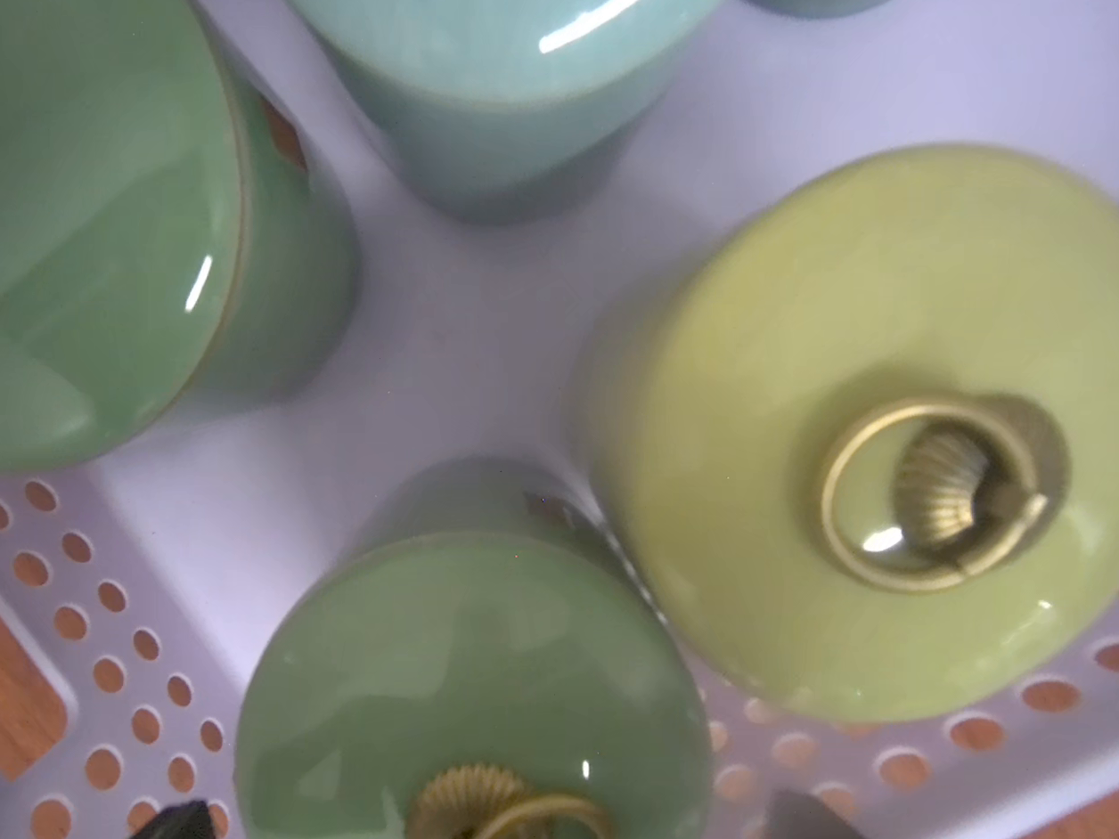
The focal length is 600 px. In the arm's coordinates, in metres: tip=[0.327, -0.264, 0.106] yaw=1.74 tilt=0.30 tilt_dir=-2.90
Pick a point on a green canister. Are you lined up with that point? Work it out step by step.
Green canister: pixel (470, 735)
Going straight down, the gripper lands at: (496, 818)
Error right in the image ≈ -0.004 m
Error up in the image ≈ 0.015 m
Image right, in the arm's axes = (cos(yaw), sin(yaw)) = (cos(1.74), sin(1.74)) = (-0.168, 0.986)
Image up, in the arm's axes = (-sin(yaw), cos(yaw)) = (-0.986, -0.168)
Move = error right × image right + error up × image up = -0.004 × (-0.168, 0.986) + 0.015 × (-0.986, -0.168) = (-0.014, -0.006) m
Target = tip + move = (0.327, -0.264) + (-0.014, -0.006) = (0.313, -0.270) m
Length of the move = √((-0.014)² + (-0.006)²) = 0.015 m
Lined up (within 0.02 m)? 0.015 < 0.02, so yes
